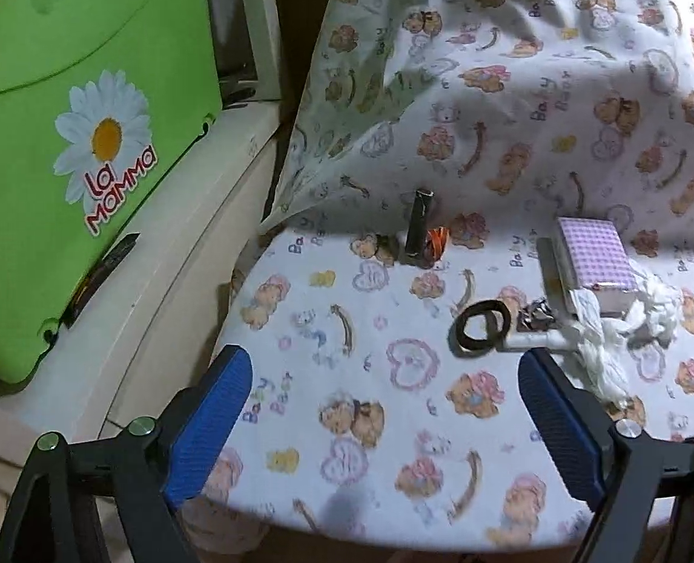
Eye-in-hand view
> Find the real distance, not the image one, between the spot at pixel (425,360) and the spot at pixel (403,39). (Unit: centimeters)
approx. 27.1 cm
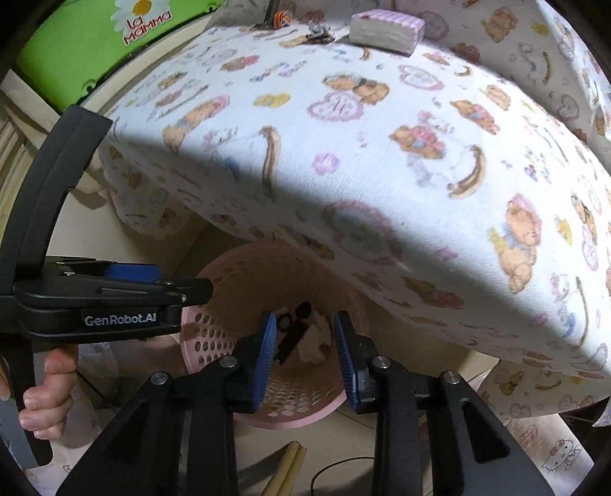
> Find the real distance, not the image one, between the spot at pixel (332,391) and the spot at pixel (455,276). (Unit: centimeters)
approx. 25.4 cm
